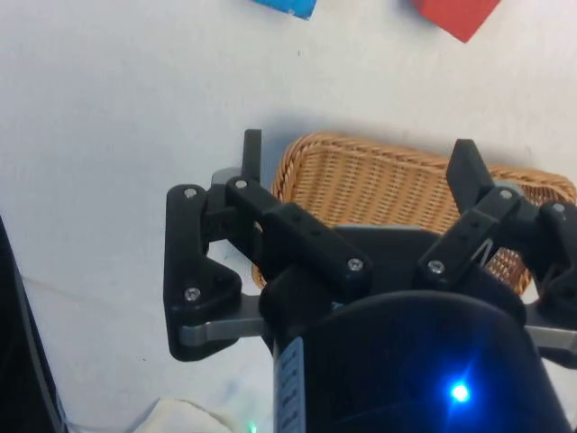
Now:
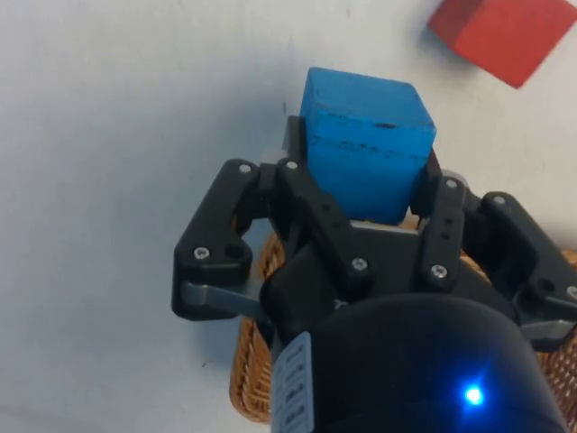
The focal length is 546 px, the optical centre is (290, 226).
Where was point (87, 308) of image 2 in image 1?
[137, 206]
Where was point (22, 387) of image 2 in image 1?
[79, 271]
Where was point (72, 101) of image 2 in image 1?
[141, 42]
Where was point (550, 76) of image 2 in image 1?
[491, 34]
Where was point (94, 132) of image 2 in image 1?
[155, 66]
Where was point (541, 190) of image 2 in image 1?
[483, 121]
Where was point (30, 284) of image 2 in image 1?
[95, 185]
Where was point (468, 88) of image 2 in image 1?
[432, 41]
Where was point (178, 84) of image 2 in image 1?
[220, 31]
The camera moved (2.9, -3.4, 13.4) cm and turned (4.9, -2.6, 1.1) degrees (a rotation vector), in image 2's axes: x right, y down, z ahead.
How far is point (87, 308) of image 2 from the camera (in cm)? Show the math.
Same point in image 1: (137, 206)
Lens distortion: small
Corrected for the turn = (137, 206) rotated by (-4.9, 2.6, -1.1) degrees = (163, 255)
Parallax in x = 163 − 87 = 76 px
Pixels from centre = 163 − 290 = -127 px
Depth = (focal length × move right − pixels from centre × move ahead) ÷ parallax = (546 × 2.9 − (-127) × 13.4) ÷ 76 = (1583.4 − (-1701.8)) ÷ 76 = 3285.2 ÷ 76 = 43.2 cm
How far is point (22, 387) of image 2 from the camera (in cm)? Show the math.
Same point in image 1: (79, 271)
Lens distortion: small
Corrected for the turn = (79, 271) rotated by (-4.9, 2.6, -1.1) degrees = (106, 321)
Parallax in x = 106 − 22 = 84 px
Pixels from centre = 106 − 290 = -184 px
Depth = (focal length × move right − pixels from centre × move ahead) ÷ parallax = (546 × 2.9 − (-184) × 13.4) ÷ 84 = (1583.4 − (-2465.6)) ÷ 84 = 4049 ÷ 84 = 48.2 cm
